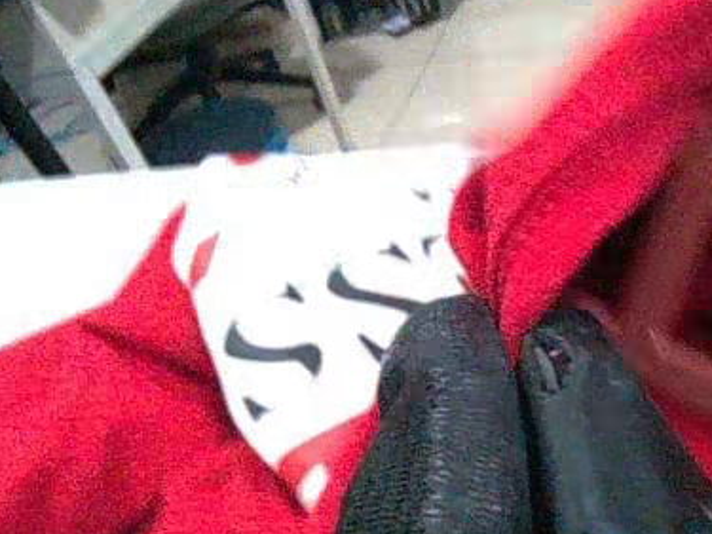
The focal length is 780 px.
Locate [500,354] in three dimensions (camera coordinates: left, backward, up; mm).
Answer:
(-14, -75, -9)

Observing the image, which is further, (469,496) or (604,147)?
(604,147)

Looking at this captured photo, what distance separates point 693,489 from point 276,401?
0.109m

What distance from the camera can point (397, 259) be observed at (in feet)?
0.572

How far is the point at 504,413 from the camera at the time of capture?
6.7 centimetres

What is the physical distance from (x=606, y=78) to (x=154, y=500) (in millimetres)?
176

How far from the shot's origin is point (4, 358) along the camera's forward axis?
239 millimetres

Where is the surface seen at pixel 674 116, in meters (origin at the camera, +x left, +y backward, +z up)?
(-0.037, -0.085, 0.017)

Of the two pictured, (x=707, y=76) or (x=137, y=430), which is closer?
(x=707, y=76)

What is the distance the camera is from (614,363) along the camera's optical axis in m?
0.072

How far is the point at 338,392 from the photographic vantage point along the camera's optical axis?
0.153 m

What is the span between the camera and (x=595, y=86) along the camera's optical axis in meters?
0.083

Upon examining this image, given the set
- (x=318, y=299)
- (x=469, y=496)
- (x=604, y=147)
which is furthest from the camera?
(x=318, y=299)

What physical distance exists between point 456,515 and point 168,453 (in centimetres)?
17.2

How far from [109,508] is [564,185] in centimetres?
17.0

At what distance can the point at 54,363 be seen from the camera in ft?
0.766

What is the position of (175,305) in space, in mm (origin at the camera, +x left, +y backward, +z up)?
(48, -216, -11)

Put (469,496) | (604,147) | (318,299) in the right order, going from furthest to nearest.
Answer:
(318,299)
(604,147)
(469,496)

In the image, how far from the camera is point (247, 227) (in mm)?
193

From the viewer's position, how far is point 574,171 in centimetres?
8.3

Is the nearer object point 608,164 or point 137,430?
point 608,164

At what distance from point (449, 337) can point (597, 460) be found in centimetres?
2.2
